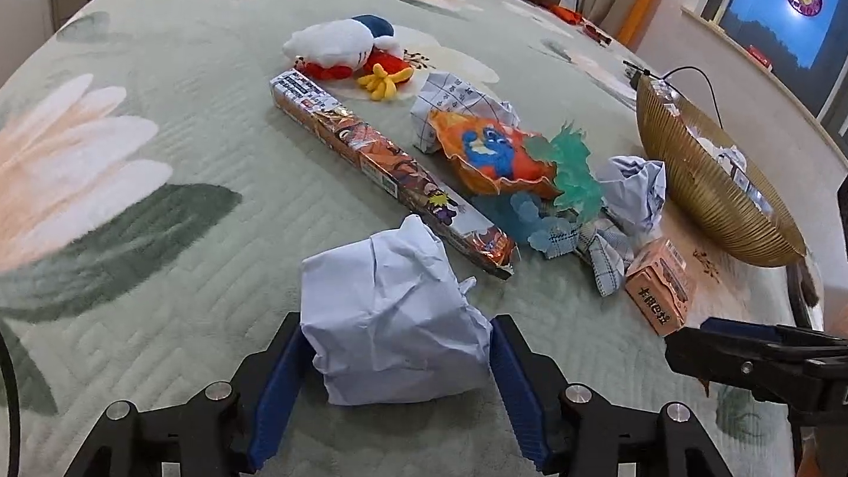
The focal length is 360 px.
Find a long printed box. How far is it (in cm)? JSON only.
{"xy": [383, 159], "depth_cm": 16.4}
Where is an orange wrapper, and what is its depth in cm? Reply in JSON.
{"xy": [495, 156], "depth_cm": 15.6}
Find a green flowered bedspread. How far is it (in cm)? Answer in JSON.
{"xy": [123, 283], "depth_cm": 10.7}
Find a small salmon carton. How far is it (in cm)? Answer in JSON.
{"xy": [661, 286], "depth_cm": 15.4}
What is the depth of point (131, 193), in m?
0.132
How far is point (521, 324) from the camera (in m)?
0.142
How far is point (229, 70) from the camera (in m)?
0.218
